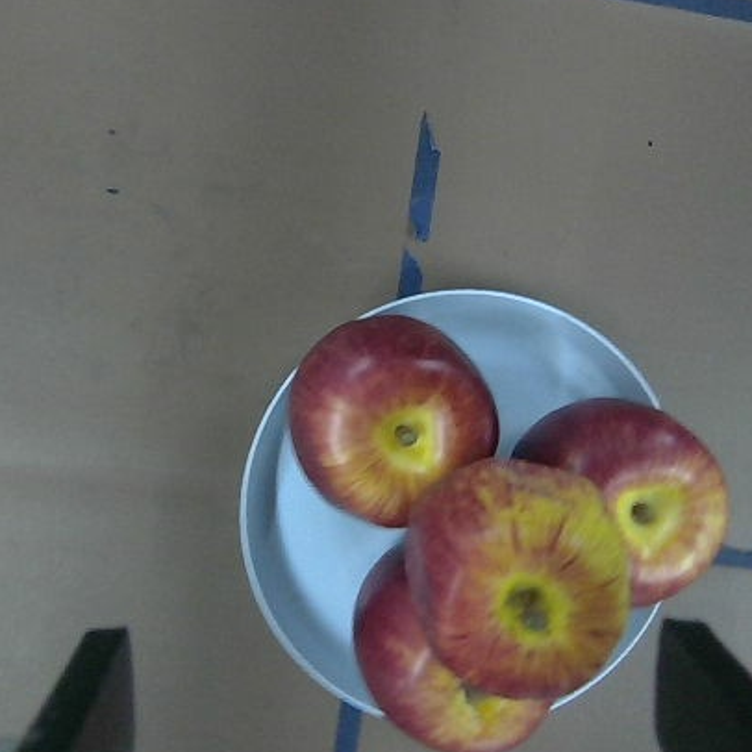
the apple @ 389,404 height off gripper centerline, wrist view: Up by 0.9 inches.
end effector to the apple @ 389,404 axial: 5.1 inches.
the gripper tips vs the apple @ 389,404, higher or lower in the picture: Lower.
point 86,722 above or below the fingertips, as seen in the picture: Below.
